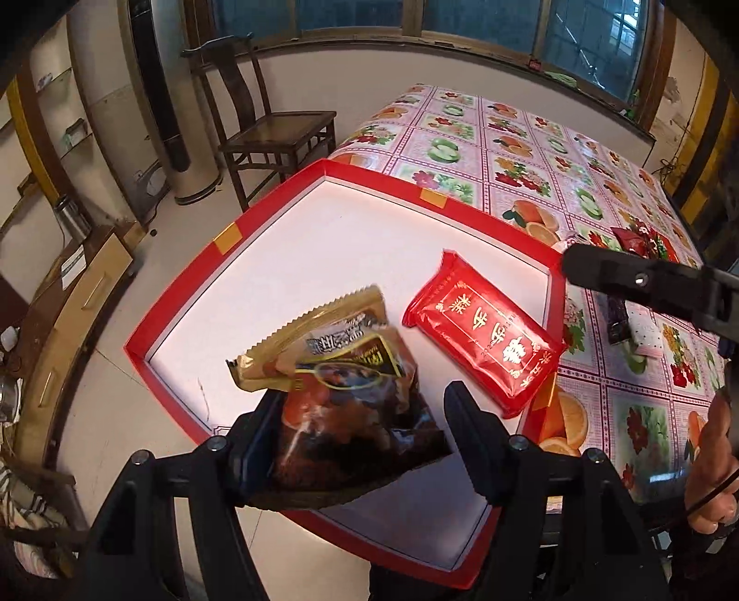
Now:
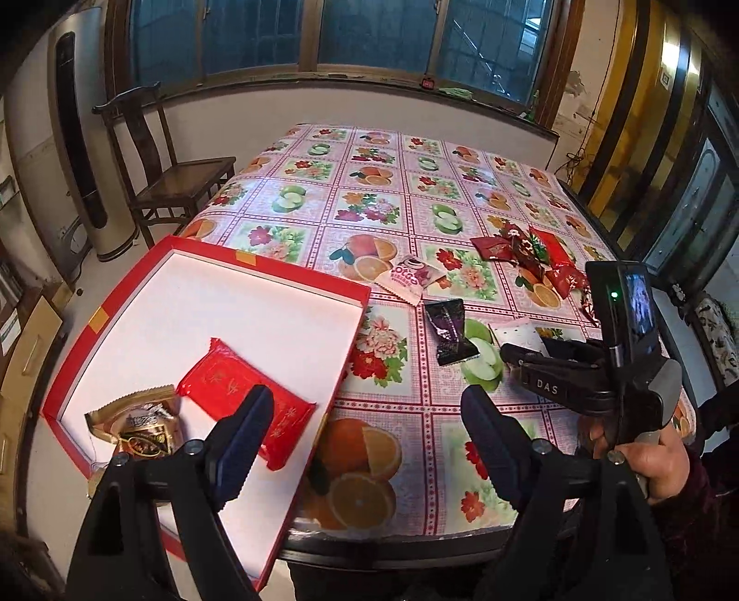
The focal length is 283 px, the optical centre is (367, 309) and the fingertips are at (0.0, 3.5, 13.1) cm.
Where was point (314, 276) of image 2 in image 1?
[506, 231]
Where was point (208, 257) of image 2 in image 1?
[378, 190]
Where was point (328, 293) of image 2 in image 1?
[516, 252]
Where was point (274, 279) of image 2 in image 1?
[462, 227]
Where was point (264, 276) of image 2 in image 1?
[451, 222]
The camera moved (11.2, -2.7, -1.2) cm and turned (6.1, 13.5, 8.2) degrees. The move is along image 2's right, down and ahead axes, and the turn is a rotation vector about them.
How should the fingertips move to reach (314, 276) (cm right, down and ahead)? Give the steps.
Same point in image 1: (506, 231)
Lens distortion: too large to triangulate
Depth ≈ 26.1 cm
Right of the camera = (x - centre x) · depth / focal length = (314 - 367) · 26.1 / 283 = -4.9 cm
Down from the camera = (y - centre y) · depth / focal length = (276 - 309) · 26.1 / 283 = -3.0 cm
From the fingertips = (right, down, depth) - fingertips = (-4.9, -3.0, 26.1) - (0.0, 3.5, 13.1) = (-4.9, -6.5, 13.0) cm
Between the fingers? no
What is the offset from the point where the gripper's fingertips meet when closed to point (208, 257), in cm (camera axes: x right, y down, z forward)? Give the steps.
Same point in image 1: (378, 190)
Lens distortion: too large to triangulate
Depth ≈ 27.8 cm
Right of the camera ≈ -17.8 cm
Down from the camera ≈ -5.8 cm
From the fingertips = (right, down, depth) - fingertips = (-17.8, -5.8, 27.8) - (0.0, 3.5, 13.1) = (-17.8, -9.3, 14.7) cm
Between the fingers? no
